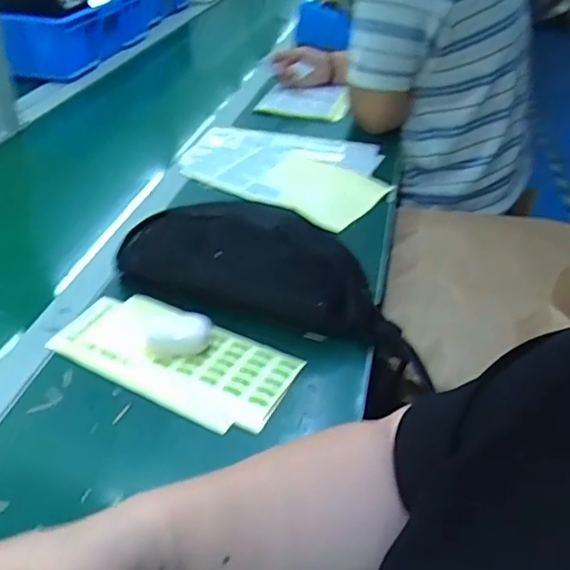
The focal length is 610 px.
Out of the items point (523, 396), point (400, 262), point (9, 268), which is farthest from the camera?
point (9, 268)

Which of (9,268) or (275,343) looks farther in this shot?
(9,268)

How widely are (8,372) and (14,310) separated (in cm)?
101.7

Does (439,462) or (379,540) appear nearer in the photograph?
(439,462)

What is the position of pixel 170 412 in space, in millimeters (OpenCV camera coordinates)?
(-101, 112, 533)

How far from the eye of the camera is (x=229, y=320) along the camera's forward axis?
620 mm

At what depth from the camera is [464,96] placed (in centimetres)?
99.3

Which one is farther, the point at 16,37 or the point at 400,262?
the point at 16,37

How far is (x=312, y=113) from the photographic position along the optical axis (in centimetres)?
112.9

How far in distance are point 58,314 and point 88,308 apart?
0.033 metres

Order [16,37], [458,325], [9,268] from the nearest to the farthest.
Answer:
[458,325], [16,37], [9,268]

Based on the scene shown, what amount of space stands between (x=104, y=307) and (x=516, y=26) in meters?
0.829

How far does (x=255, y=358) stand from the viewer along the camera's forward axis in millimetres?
580

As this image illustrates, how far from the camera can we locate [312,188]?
3.047 feet

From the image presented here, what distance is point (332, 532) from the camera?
37.0 centimetres

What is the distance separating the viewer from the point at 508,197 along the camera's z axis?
111.2 centimetres

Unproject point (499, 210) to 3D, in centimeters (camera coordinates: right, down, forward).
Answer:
(39.1, -13.7, 110.6)

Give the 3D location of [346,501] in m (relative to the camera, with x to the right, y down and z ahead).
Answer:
(0.037, 0.132, 0.369)

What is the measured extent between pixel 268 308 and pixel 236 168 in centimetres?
35.7

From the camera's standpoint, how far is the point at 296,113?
113.5 cm

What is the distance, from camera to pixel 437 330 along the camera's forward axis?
671 mm

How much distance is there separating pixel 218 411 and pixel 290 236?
0.178 m

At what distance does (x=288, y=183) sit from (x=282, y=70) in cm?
37.0
